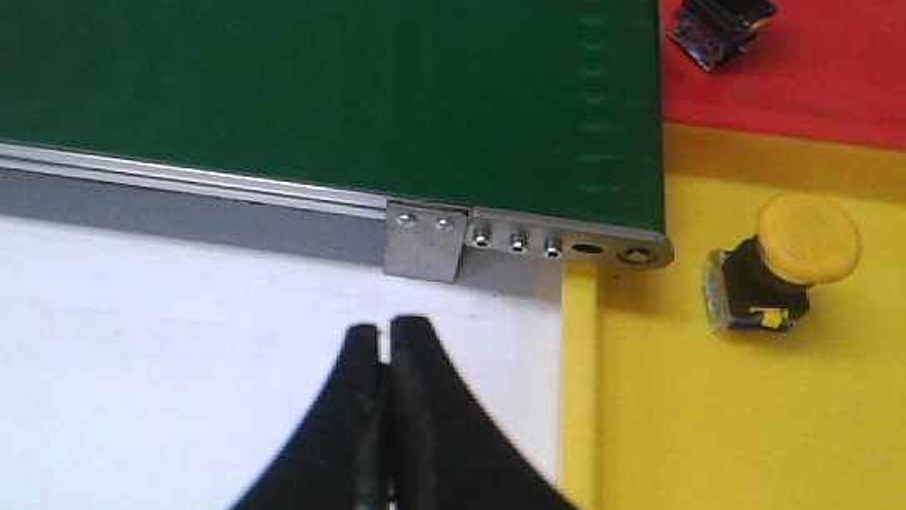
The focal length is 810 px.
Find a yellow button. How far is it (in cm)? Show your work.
Location: (806, 237)
Opposite edges: (808, 195), (808, 284)
Size in the image = 284 - 195 = 89 px
Actual size ≈ 3.6 cm
Distance from the camera = focal length * actual size / size in the image = 810 * 3.6 / 89 = 32.8 cm
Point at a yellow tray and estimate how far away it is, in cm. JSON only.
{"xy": [731, 454], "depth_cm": 33.8}
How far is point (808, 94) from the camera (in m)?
0.435
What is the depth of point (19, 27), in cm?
36.8
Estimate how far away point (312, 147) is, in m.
0.337
